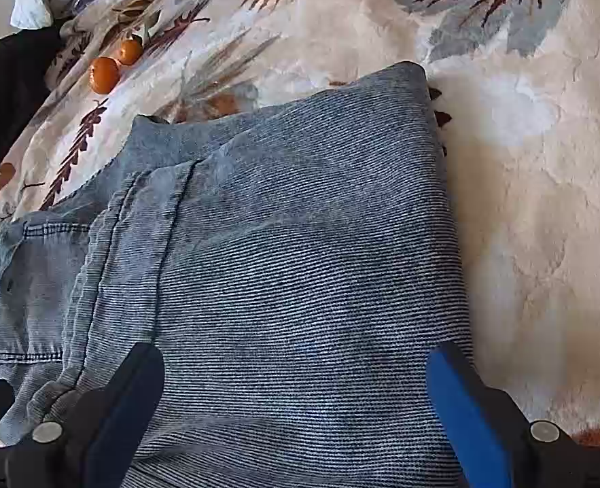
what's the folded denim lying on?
The folded denim is lying on a blanket with a leaf print.
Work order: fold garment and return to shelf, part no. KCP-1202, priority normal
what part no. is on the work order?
The part number on the work order is KCP-1202.
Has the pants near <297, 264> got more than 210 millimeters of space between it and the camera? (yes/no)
no
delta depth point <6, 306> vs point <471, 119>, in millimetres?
88 millimeters
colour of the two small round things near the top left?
orange
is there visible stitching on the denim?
yes, there is
